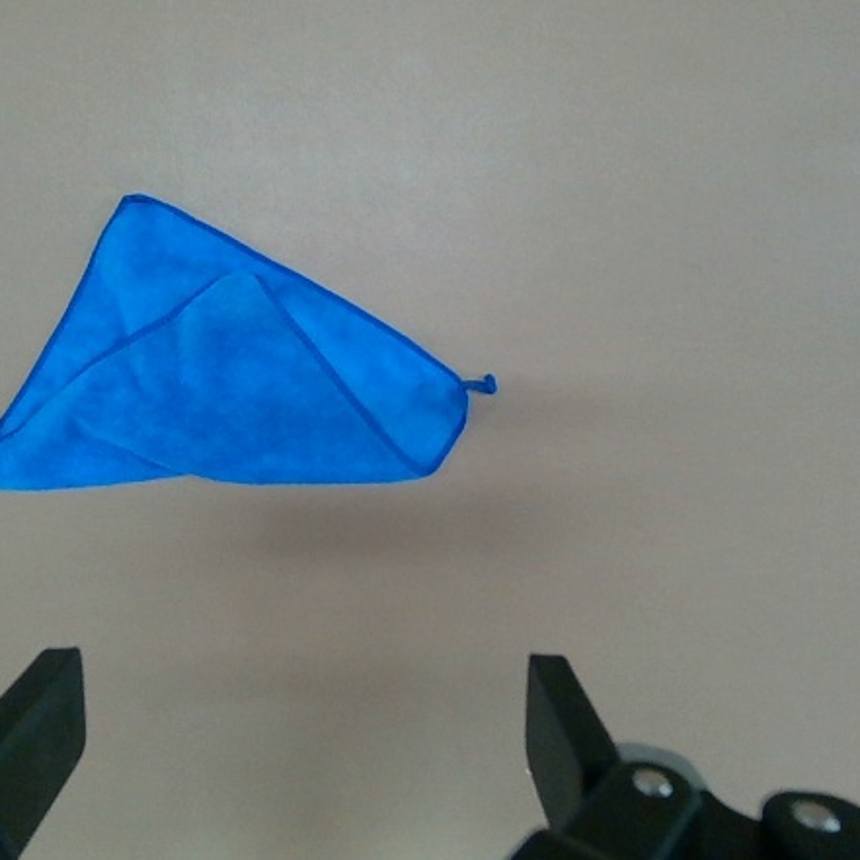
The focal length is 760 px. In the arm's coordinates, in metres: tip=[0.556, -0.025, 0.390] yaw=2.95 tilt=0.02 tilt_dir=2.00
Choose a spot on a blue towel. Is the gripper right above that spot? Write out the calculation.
Blue towel: at (197, 361)
Going straight down, the gripper lands at: (335, 406)
Offset right in the picture ~ -0.097 m
Offset up in the picture ~ 0.034 m
Picture right, in the arm's axes = (cos(yaw), sin(yaw)) = (cos(2.95), sin(2.95)) = (-0.982, 0.190)
Picture up, in the arm's axes = (-sin(yaw), cos(yaw)) = (-0.190, -0.982)
Move = offset right * picture right + offset up * picture up = -0.097 * (-0.982, 0.190) + 0.034 * (-0.190, -0.982) = (0.089, -0.052) m
New position = tip + move = (0.556, -0.025) + (0.089, -0.052) = (0.645, -0.077) m
Distance to move = sqrt(0.089**2 + (-0.052)**2) = 0.103 m
Lined up (within 0.02 m)? 0.103 >= 0.02, so no
